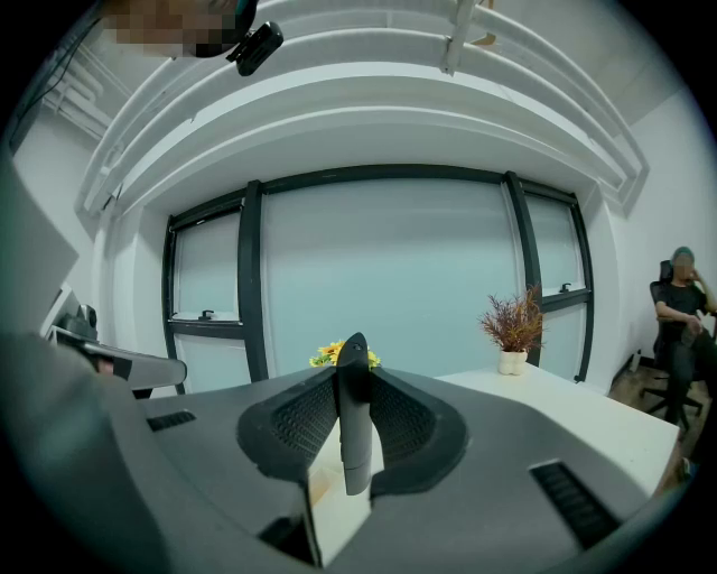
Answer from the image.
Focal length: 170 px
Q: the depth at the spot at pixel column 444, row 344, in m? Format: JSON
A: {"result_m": 0.841}
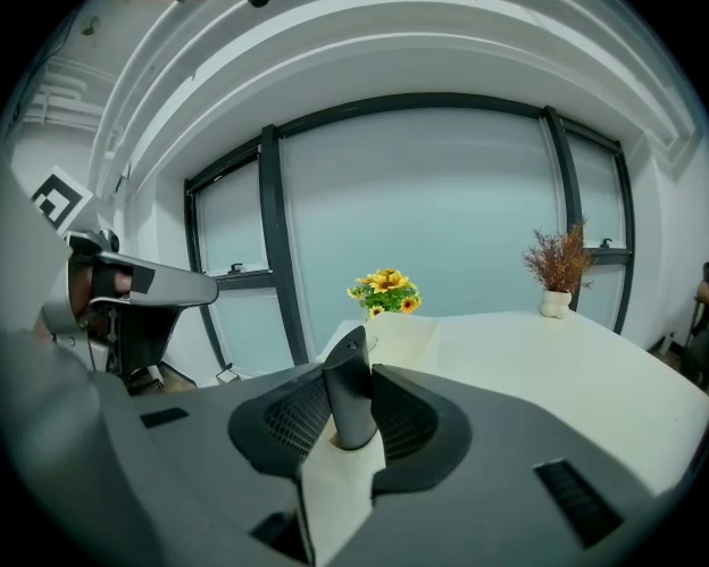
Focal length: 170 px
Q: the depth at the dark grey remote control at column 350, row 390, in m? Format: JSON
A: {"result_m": 0.096}
